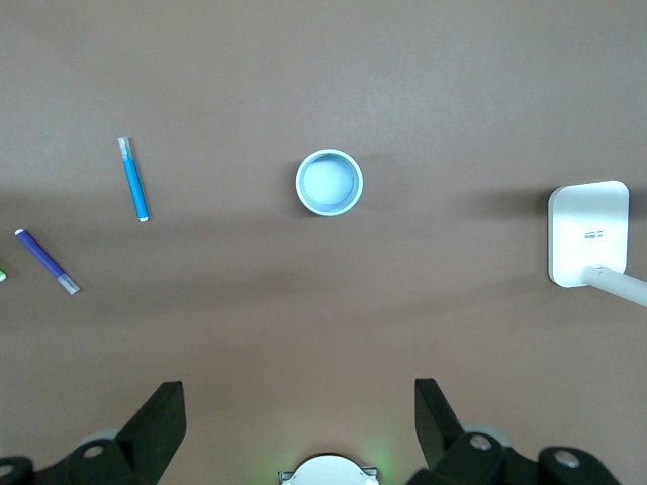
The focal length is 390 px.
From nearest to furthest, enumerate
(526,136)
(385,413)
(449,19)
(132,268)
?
(449,19) → (526,136) → (132,268) → (385,413)

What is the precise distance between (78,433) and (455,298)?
0.740m

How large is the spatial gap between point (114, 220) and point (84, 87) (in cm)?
20.8

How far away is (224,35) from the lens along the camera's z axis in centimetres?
57.4

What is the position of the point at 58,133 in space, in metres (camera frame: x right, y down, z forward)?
(-0.420, -0.173, 0.607)

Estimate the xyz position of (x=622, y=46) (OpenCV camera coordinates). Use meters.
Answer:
(0.439, -0.292, 0.575)

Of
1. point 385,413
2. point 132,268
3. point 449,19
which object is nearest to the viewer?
point 449,19

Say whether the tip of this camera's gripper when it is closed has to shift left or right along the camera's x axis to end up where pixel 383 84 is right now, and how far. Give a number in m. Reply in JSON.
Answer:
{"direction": "right", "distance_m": 0.098}

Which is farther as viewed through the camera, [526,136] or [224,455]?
[224,455]

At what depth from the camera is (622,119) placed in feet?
1.961

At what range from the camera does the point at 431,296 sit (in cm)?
66.5

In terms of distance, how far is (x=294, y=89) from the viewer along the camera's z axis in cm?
59.1

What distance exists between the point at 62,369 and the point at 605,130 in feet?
3.281

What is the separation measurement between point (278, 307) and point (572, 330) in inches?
20.26

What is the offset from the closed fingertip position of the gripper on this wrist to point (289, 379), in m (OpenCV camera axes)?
(-0.054, 0.184, 0.538)

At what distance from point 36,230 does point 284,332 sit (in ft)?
1.462

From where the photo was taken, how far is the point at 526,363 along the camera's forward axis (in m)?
0.693

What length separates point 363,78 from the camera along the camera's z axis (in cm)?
58.7

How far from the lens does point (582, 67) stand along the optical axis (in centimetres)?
58.1

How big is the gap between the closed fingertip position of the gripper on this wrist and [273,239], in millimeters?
491

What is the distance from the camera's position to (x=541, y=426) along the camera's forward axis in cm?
72.3

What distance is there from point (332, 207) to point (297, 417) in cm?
40.6

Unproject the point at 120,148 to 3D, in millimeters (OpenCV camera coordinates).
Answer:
(-321, -151, 609)

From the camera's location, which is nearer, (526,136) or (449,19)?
(449,19)

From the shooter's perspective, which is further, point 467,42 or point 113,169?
point 113,169

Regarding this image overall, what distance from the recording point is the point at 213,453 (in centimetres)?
73.9

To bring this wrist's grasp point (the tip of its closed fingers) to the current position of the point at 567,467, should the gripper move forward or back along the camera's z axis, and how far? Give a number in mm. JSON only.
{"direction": "back", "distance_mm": 72}
